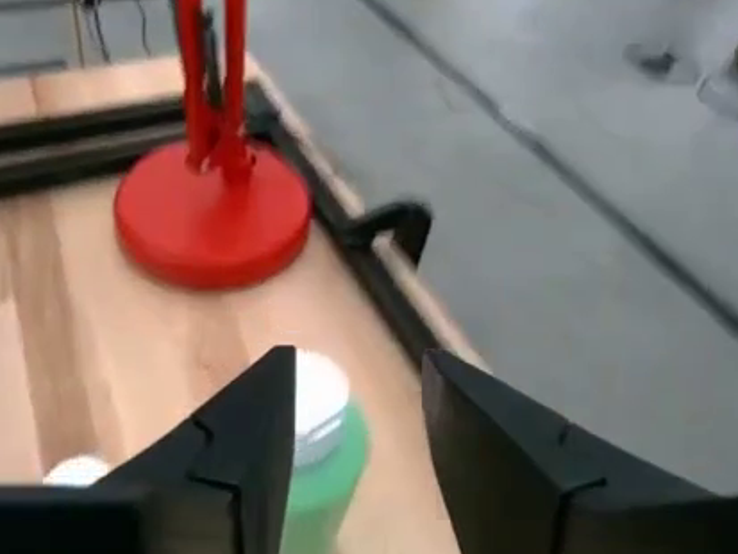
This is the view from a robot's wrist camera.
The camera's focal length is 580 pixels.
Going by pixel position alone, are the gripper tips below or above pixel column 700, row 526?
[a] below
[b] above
[b] above

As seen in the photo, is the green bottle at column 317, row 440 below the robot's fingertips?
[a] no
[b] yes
[b] yes

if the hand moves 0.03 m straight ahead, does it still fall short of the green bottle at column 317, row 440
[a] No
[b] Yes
[b] Yes

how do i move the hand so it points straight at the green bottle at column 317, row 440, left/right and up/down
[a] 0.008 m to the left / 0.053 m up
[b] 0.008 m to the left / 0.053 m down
[b] 0.008 m to the left / 0.053 m down

